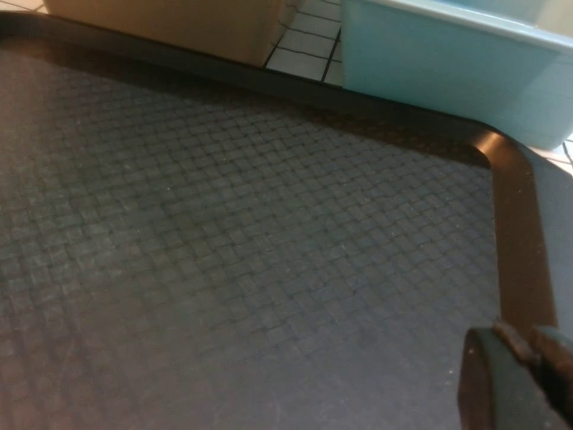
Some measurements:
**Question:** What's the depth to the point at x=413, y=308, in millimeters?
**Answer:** 246 millimeters.

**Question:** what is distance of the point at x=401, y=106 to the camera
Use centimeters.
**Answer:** 35.4 centimeters.

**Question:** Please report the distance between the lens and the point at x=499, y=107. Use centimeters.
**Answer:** 34.5 centimeters.

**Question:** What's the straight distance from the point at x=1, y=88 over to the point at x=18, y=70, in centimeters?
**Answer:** 2.1 centimeters.

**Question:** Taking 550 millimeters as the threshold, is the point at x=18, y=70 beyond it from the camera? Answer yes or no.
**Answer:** No.

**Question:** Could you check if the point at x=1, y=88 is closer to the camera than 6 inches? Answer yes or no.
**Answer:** No.

